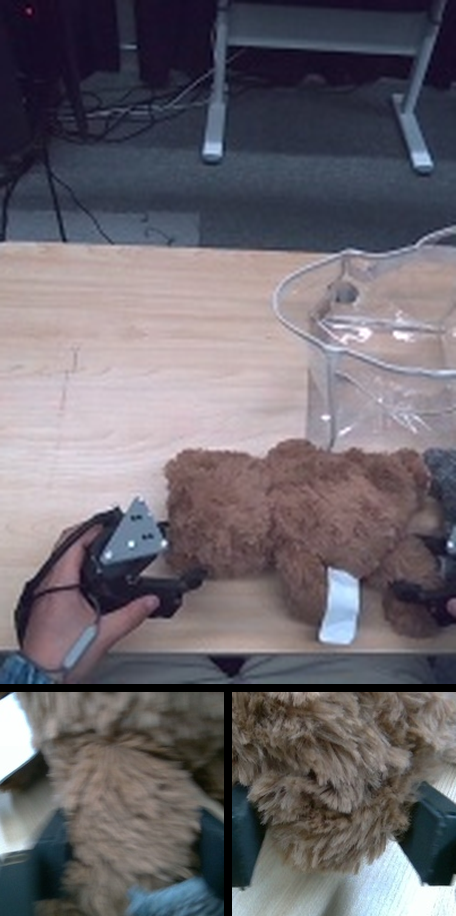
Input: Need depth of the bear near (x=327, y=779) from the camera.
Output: Looks like 7.9 cm.
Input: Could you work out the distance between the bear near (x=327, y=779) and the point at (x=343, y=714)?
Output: Best guess: 2.1 cm.
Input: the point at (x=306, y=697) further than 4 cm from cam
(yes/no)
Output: yes
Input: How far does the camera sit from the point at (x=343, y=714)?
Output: About 7.4 cm.
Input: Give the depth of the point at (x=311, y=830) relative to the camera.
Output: About 8.8 cm from the camera.
